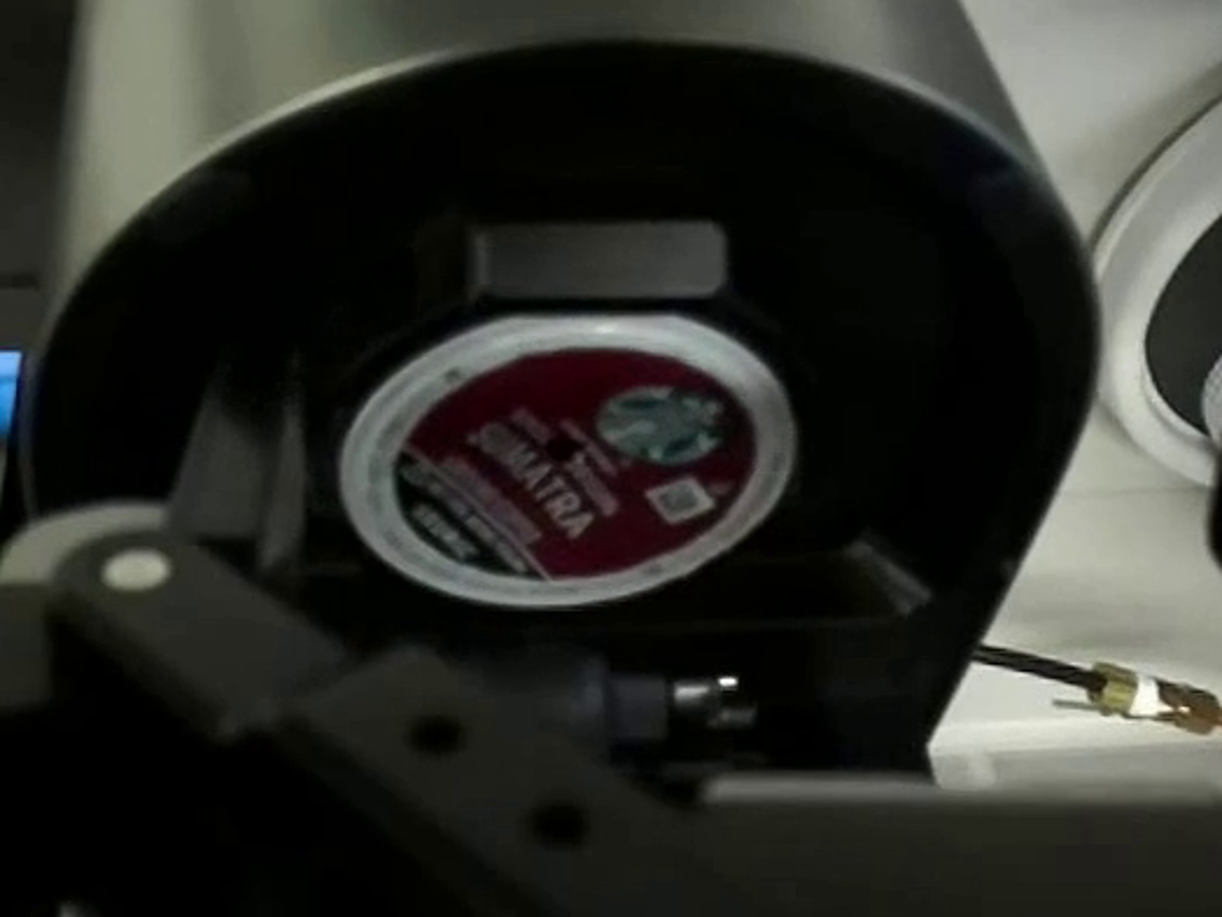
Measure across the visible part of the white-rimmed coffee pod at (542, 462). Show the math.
Physical size ≈ 5.1 cm
Edges: (336, 462), (794, 462)
Apparent size = 794 - 336 = 458 px
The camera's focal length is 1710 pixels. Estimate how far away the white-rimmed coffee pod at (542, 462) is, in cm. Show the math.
Depth = focal length * physical size / apparent size = 1710 * 5.1 / 458 = 19.0 cm
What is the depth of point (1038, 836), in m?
0.093
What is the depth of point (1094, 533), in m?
0.678
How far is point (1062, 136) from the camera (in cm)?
55.9
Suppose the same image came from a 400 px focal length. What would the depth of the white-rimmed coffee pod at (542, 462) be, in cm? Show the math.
Depth = focal length * physical size / apparent size = 400 * 5.1 / 458 = 4.5 cm
